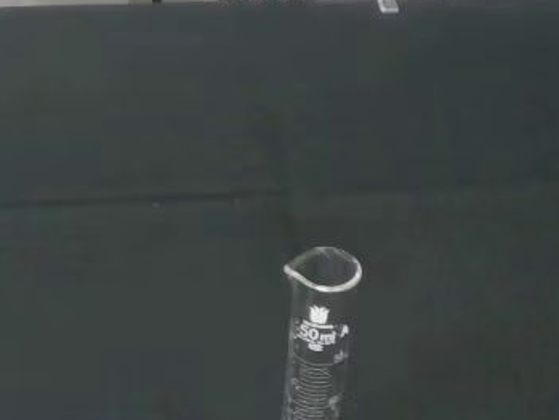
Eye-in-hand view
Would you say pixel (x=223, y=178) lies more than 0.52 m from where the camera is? yep
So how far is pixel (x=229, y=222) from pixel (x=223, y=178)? 0.057 m
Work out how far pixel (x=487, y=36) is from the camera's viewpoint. 0.997 m
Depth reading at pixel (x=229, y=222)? 0.742 m
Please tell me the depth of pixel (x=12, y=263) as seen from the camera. 0.690 m
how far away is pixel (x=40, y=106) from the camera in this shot 0.857 m
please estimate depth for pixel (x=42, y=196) 0.755 m
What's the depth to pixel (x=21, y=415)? 0.578 m
